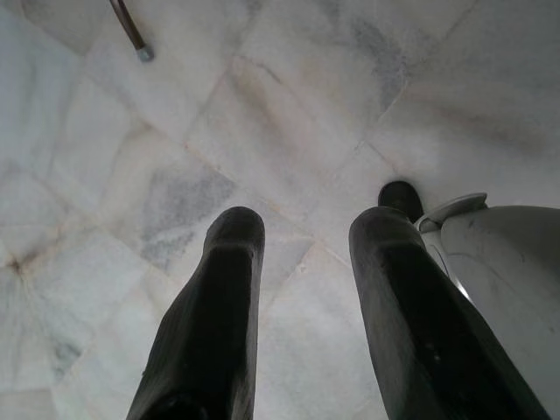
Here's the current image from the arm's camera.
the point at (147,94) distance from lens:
66.5 centimeters
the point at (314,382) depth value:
67.3 centimeters
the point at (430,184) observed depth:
57.8 centimeters
